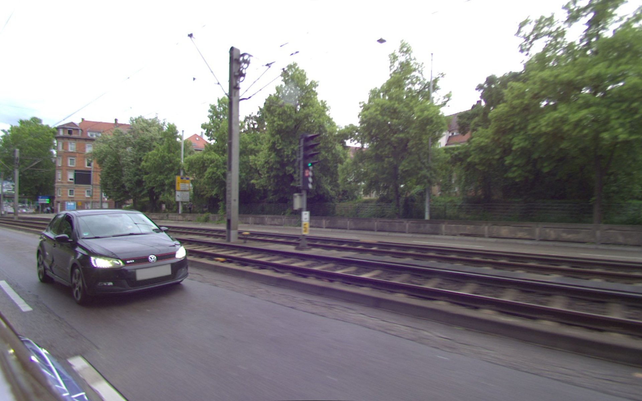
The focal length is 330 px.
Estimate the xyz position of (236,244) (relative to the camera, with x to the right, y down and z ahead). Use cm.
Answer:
(-292, 162, 1224)

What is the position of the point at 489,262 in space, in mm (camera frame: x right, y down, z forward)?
(4044, 1439, 7806)

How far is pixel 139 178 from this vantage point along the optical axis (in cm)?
4314

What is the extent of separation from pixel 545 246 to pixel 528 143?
4.97m

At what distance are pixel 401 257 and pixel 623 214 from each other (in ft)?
57.9

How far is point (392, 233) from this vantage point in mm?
19938

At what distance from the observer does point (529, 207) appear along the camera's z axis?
21222 mm

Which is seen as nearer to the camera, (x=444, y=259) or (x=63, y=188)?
(x=444, y=259)

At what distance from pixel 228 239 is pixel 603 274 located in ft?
41.4

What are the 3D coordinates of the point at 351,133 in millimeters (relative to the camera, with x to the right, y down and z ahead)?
(2341, -4162, 21738)

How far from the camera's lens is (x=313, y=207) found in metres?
31.8

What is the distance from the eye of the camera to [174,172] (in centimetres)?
4130

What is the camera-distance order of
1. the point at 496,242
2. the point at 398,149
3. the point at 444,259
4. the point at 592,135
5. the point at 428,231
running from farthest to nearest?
the point at 398,149
the point at 428,231
the point at 496,242
the point at 592,135
the point at 444,259

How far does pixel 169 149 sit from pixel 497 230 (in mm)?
37533

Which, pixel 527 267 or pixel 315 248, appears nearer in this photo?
pixel 527 267

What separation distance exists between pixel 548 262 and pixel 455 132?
1677 cm

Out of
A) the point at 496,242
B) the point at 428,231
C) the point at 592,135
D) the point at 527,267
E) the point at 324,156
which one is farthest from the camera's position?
the point at 324,156

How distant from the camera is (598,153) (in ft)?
49.8

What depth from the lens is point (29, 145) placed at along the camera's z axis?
3144 inches

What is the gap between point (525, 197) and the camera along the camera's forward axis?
24765mm

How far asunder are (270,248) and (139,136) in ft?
140

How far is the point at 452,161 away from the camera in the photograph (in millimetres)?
20783

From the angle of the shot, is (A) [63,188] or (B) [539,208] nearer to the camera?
(B) [539,208]
